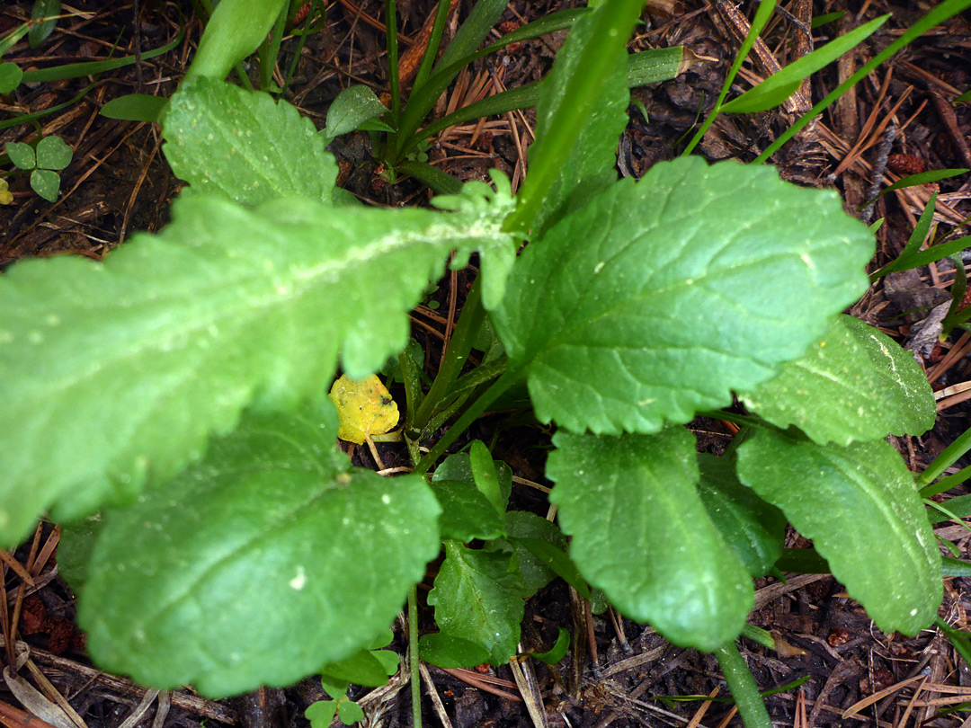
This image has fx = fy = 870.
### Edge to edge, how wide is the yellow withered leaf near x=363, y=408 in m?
0.016 m

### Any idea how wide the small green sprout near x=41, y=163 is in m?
0.015 m

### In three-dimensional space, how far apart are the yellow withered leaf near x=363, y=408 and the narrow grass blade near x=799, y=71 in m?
0.124 m

